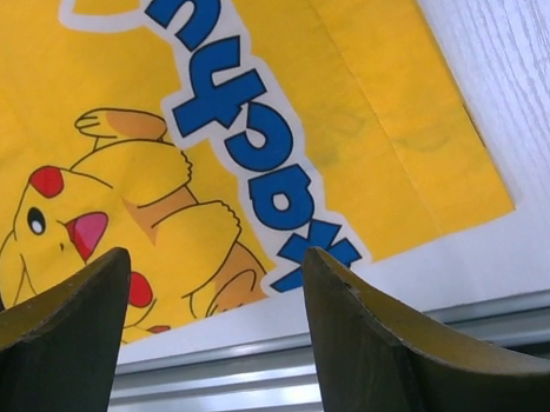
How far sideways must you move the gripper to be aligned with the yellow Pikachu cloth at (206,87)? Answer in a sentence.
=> The off-center distance of the yellow Pikachu cloth from the gripper centerline is 0.008 m to the left.
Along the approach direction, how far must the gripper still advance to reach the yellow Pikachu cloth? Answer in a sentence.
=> Looking down the gripper's axis, the fingertips are behind the yellow Pikachu cloth by 0.164 m.
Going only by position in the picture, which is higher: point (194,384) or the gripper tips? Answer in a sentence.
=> The gripper tips are higher in the picture.
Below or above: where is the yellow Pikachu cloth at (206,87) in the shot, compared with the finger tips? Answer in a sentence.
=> In the shot, the yellow Pikachu cloth at (206,87) is above the finger tips.
